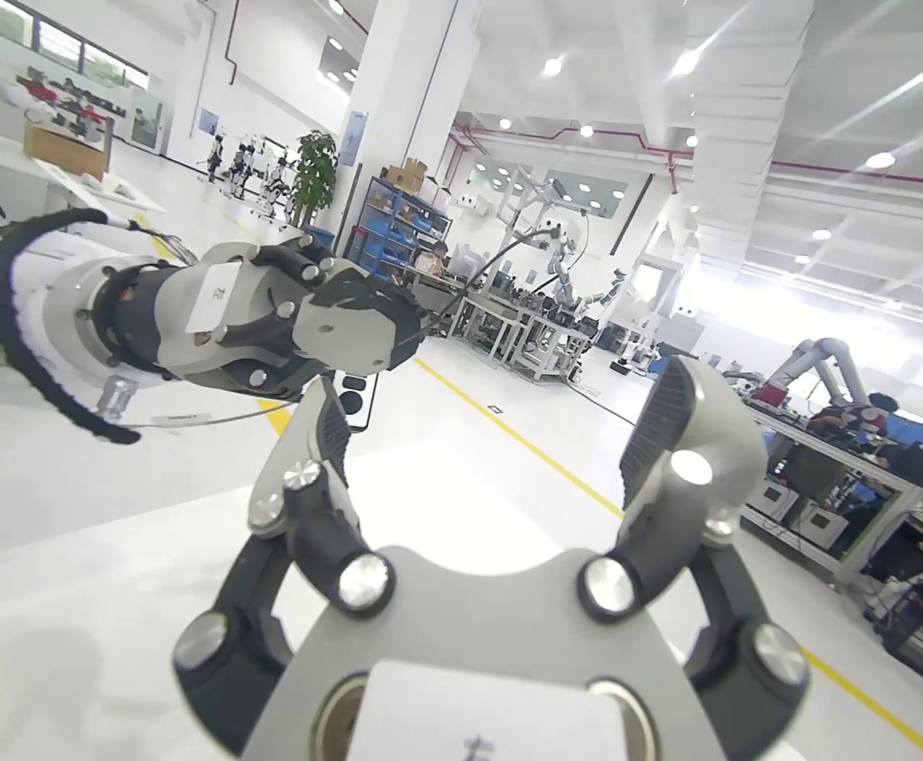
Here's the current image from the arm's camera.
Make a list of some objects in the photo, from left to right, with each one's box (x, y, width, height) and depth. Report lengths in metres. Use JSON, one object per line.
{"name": "humanoid robot", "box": [0, 208, 809, 553], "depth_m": 0.050}
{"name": "humanoid robot", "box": [207, 134, 17, 49], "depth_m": 5.849}
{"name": "humanoid robot", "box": [229, 143, 18, 55], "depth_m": 5.905}
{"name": "humanoid robot", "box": [260, 157, 29, 60], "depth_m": 5.712}
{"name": "green potted plant", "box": [293, 130, 45, 98], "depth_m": 4.798}
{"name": "blue metal shelf", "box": [346, 177, 106, 101], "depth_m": 4.875}
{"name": "cardboard box", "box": [385, 166, 38, 29], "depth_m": 4.773}
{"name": "cardboard box", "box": [404, 158, 24, 23], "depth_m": 4.758}
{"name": "metal workbench", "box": [448, 293, 78, 71], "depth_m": 4.603}
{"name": "metal workbench", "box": [512, 312, 80, 68], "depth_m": 4.436}
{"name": "white electrical box", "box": [747, 477, 51, 45], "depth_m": 2.534}
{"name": "white electrical box", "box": [794, 503, 54, 46], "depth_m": 2.381}

